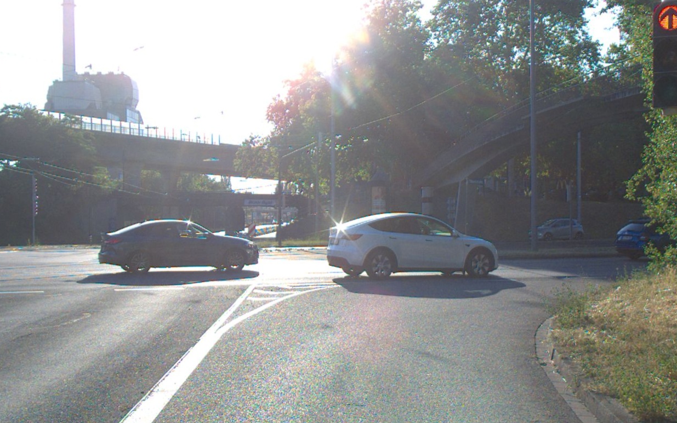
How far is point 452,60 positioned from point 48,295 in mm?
58531

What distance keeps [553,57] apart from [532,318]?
6457cm

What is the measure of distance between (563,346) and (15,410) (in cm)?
600

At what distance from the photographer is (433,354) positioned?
10.2 metres

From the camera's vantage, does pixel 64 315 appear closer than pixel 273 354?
No

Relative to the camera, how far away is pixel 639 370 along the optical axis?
26.2 ft

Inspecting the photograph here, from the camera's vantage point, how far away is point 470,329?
1264 centimetres

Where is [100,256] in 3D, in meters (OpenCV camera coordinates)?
(-6.40, 1.15, 23.86)

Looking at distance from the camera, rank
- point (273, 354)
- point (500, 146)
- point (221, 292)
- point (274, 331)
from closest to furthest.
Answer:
1. point (273, 354)
2. point (274, 331)
3. point (221, 292)
4. point (500, 146)

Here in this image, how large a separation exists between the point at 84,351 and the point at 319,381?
3.38 meters

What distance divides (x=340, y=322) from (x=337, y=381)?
4.73 meters

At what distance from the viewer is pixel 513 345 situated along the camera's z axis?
438 inches

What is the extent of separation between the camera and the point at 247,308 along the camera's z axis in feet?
49.8

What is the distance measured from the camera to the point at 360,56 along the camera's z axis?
78801 mm

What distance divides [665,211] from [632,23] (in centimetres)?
338

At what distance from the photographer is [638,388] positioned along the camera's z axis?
263 inches

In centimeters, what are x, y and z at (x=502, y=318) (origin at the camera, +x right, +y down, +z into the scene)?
(262, 162, 1412)

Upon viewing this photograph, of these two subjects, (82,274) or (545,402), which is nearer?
(545,402)

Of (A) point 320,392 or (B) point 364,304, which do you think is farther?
(B) point 364,304

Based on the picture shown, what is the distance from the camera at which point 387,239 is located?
22436mm

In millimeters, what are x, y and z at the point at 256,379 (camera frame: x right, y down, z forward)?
(-786, 1543, 8490)

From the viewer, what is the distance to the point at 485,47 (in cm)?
7409

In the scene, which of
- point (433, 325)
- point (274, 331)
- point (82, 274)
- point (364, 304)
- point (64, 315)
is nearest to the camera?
point (274, 331)
